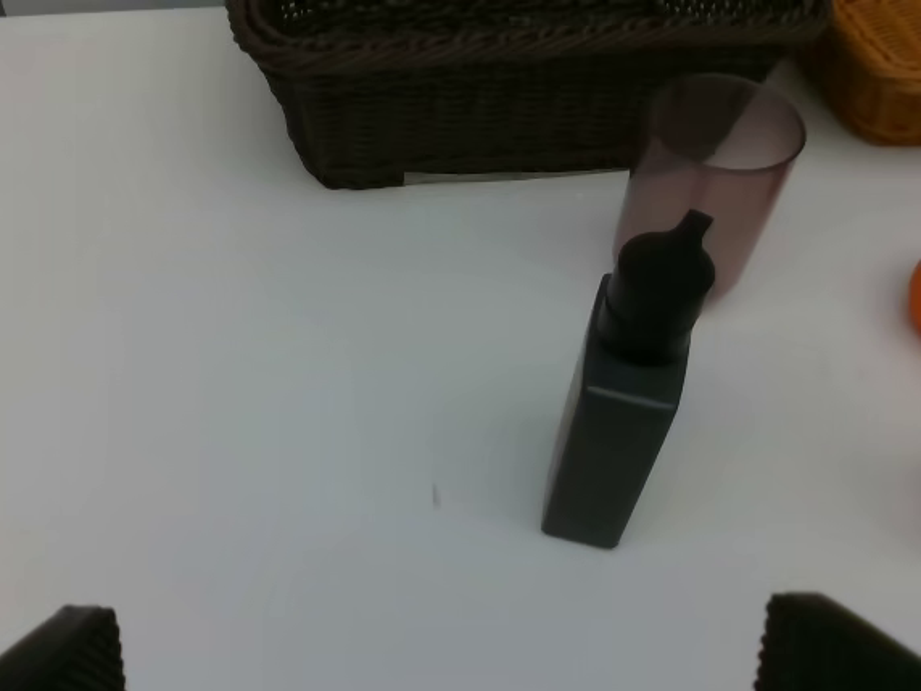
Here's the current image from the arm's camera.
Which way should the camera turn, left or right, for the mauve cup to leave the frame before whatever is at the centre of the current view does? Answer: Left.
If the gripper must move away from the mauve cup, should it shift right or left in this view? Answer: Left.
